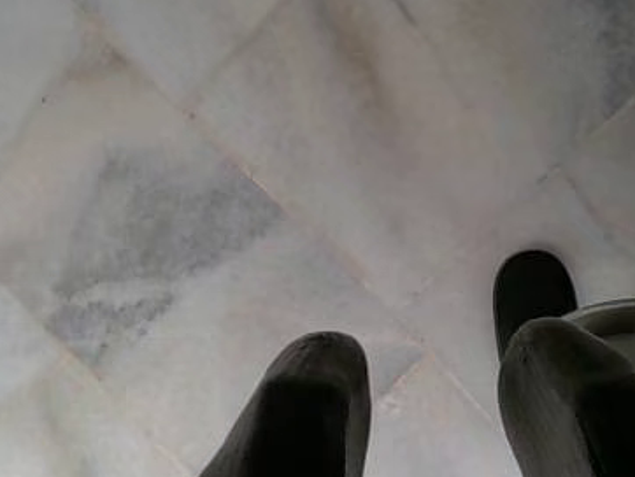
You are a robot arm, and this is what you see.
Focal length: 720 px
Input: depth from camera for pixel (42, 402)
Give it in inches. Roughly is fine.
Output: roughly 29 in
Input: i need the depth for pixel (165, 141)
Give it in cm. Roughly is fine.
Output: roughly 70 cm
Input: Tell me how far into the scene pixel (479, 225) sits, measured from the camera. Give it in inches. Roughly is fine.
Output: roughly 25 in
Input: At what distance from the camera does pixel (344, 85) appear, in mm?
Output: roughly 660 mm
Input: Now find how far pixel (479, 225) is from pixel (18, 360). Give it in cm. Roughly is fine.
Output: roughly 48 cm
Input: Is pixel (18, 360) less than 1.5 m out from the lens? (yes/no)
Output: yes
